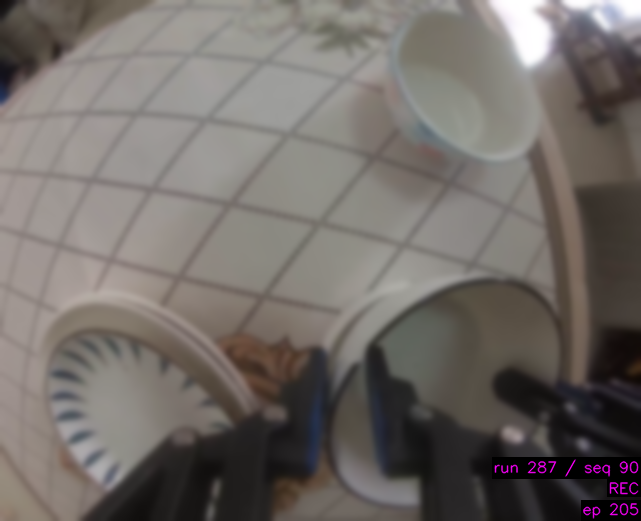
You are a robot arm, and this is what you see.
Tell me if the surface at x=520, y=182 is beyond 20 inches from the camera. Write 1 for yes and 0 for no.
0
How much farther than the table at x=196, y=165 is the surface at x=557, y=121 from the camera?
Along the optical axis, the surface at x=557, y=121 is offset behind the table at x=196, y=165 by 30.2 inches.
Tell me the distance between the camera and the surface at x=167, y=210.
The range from the camera to the surface at x=167, y=210 is 7.3 inches.
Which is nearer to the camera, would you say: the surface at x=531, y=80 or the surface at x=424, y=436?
Between the surface at x=531, y=80 and the surface at x=424, y=436, the one closer to the camera is the surface at x=424, y=436.
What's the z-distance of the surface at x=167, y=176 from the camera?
In this image, the depth of the surface at x=167, y=176 is roughly 7.2 inches.
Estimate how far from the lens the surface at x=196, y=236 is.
The estimated depth of the surface at x=196, y=236 from the camera is 7.4 inches.
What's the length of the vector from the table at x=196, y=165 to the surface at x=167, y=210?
The surface at x=167, y=210 lies at a distance from the table at x=196, y=165 of about 1.4 inches.
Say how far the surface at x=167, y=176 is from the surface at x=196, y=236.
The actual distance between the surface at x=167, y=176 and the surface at x=196, y=236 is close to 1.9 inches.
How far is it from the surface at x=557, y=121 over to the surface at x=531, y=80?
The segment joining the surface at x=557, y=121 and the surface at x=531, y=80 has a length of 53.6 inches.
